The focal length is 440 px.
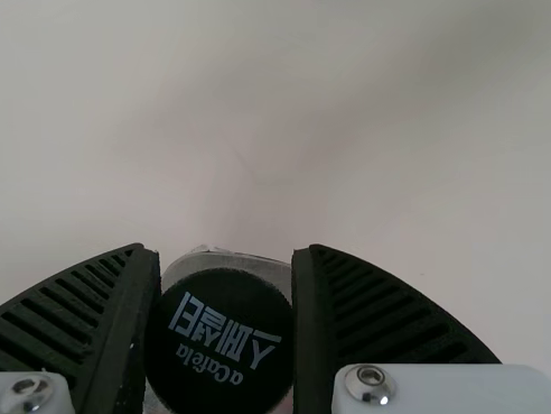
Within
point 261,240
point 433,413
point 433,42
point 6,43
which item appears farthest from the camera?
point 433,42

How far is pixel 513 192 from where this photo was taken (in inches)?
12.51

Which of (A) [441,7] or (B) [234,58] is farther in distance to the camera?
(A) [441,7]

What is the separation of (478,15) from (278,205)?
237 millimetres

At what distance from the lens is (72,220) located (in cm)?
27.7

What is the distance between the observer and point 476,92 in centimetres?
34.2

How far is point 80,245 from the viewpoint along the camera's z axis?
27.3 centimetres

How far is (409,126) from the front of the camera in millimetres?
326

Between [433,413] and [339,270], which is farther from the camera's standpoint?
[339,270]

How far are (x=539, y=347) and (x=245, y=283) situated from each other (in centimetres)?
25.9

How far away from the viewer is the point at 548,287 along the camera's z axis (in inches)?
11.74

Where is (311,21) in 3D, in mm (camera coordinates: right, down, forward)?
(28, -145, 346)

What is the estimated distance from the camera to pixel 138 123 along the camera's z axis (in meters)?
0.303

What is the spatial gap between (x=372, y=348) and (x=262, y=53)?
28.8 centimetres

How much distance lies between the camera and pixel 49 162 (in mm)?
288

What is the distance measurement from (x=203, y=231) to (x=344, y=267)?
185 mm

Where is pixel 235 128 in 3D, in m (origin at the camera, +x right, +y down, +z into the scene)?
(-0.028, -0.055, 0.310)

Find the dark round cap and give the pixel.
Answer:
(221, 348)
